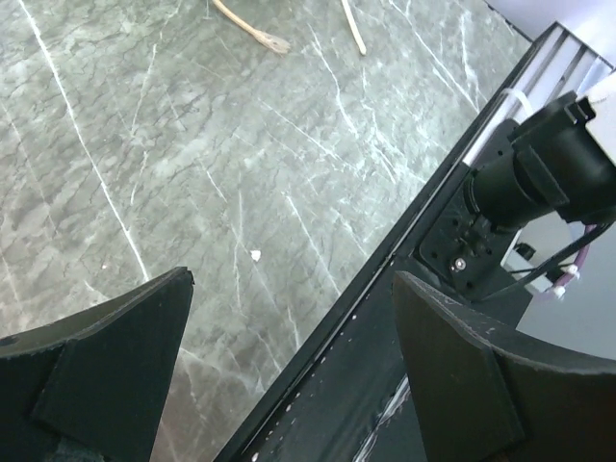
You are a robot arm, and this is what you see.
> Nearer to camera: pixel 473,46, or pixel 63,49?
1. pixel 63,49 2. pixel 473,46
1
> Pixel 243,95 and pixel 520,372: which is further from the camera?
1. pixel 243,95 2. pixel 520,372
1
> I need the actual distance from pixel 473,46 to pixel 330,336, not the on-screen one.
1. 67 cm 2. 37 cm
2
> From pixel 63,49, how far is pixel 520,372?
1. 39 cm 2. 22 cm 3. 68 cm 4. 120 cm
1
